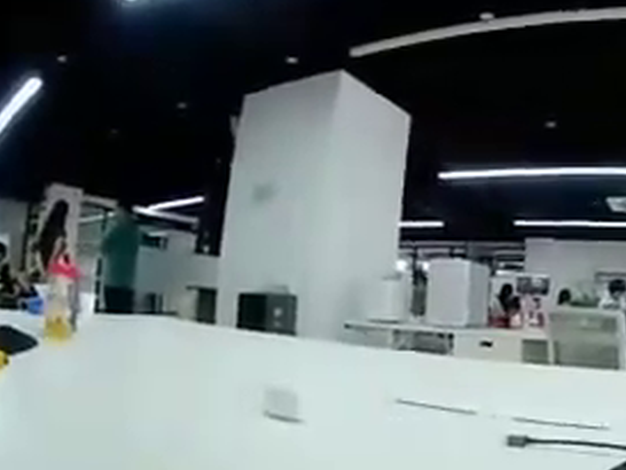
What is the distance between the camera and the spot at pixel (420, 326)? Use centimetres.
It's about 277 cm away.
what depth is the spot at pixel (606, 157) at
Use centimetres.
Around 426 cm.
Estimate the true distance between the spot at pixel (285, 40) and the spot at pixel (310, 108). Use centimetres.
About 58 cm.
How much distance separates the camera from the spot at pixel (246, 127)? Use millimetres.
It's about 4064 mm away.
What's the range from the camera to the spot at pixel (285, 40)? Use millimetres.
It's about 3437 mm away.
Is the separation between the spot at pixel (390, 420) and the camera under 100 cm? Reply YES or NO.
YES
